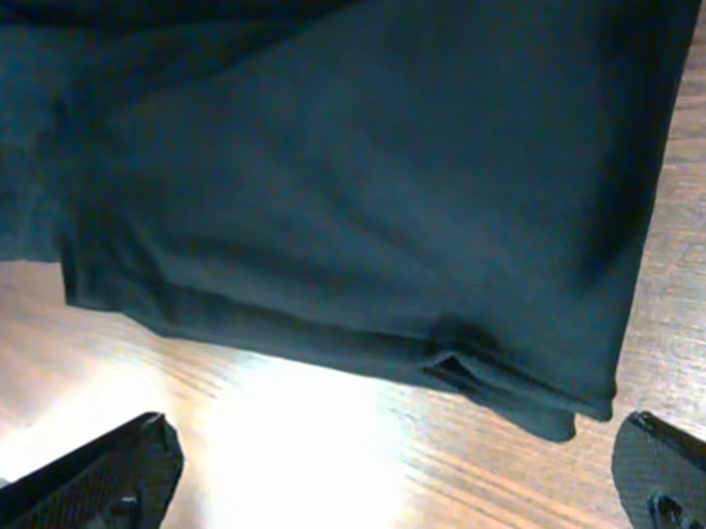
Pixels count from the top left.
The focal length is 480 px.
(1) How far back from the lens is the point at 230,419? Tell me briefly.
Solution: The distance from the camera to the point at 230,419 is 32.2 centimetres.
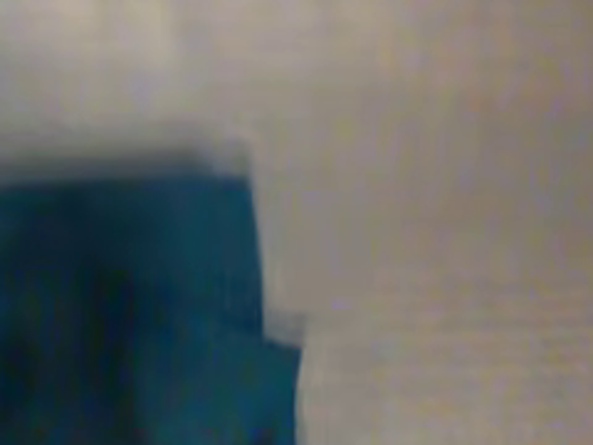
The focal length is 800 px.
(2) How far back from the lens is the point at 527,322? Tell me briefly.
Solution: The distance from the camera to the point at 527,322 is 23.6 centimetres.
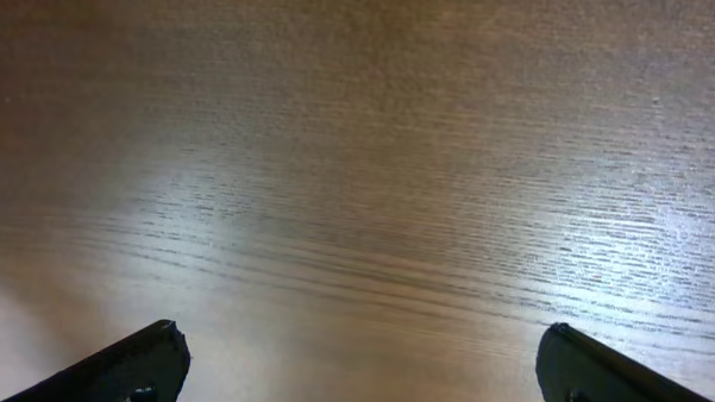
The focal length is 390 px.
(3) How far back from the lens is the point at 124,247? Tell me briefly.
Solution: The distance from the camera to the point at 124,247 is 23.7 centimetres.
